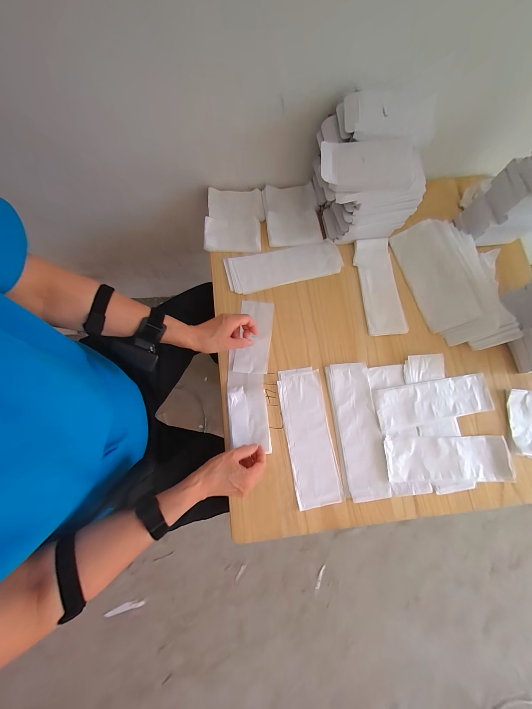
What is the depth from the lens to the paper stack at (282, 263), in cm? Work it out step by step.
Edge pixels: (227, 278), (342, 257)
Actual span parallel to the image plane ≈ 27.2 cm
Span in the image = sqrt((342 - 227)^2 + (278 - 257)^2) = 117 px
Focal length ≈ 240 px
Distance = focal length * actual span / span in the image = 240 * 27.2 / 117 = 55.8 cm
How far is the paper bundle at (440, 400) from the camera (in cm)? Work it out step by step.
Edge pixels: (376, 414), (488, 386)
Actual span parallel to the image plane ≈ 23.8 cm
Span in the image = sqrt((488 - 376)^2 + (414 - 386)^2) = 115 px
Distance = focal length * actual span / span in the image = 240 * 23.8 / 115 = 49.7 cm
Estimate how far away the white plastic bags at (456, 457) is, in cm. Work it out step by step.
Edge pixels: (386, 460), (511, 460)
Actual span parallel to the image plane ≈ 24.5 cm
Span in the image = 511 - 386 = 125 px
Distance = focal length * actual span / span in the image = 240 * 24.5 / 125 = 47.0 cm
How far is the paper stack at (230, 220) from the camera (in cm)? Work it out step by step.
Edge pixels: (234, 190), (234, 252)
Actual span parallel to the image plane ≈ 14.7 cm
Span in the image = 252 - 190 = 62 px
Distance = focal length * actual span / span in the image = 240 * 14.7 / 62 = 56.9 cm
